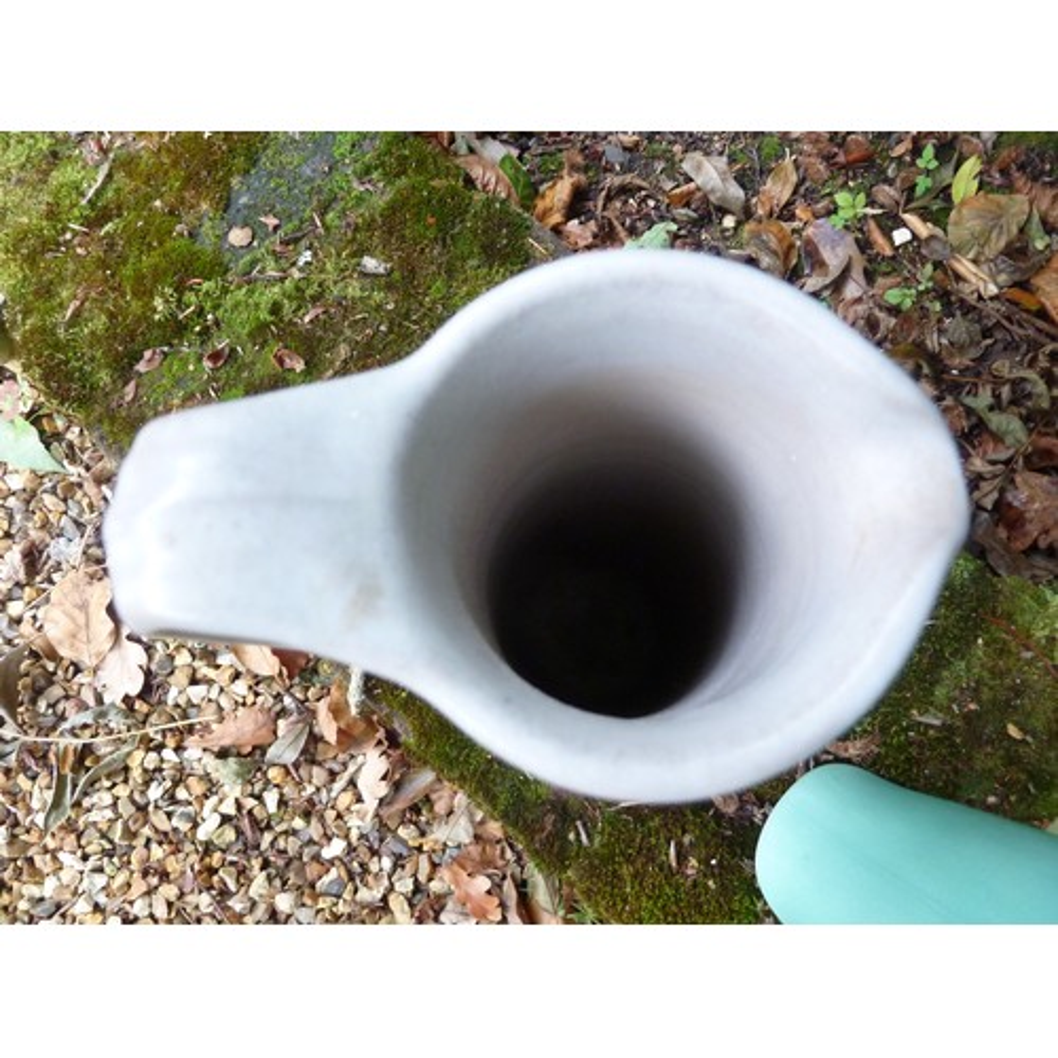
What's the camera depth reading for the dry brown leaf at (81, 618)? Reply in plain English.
The range from the camera to the dry brown leaf at (81, 618) is 63.2 cm.
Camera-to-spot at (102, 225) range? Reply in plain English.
The spot at (102, 225) has a depth from the camera of 60.3 cm.
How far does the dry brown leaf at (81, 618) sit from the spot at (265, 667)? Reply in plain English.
The segment joining the spot at (265, 667) and the dry brown leaf at (81, 618) has a length of 7.8 cm.
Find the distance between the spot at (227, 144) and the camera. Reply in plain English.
The estimated depth of the spot at (227, 144) from the camera is 59.9 cm.
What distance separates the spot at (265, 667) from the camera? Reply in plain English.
The camera depth at the spot at (265, 667) is 61.3 cm.
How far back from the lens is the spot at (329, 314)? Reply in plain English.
In this image, the depth of the spot at (329, 314) is roughly 57.4 cm.
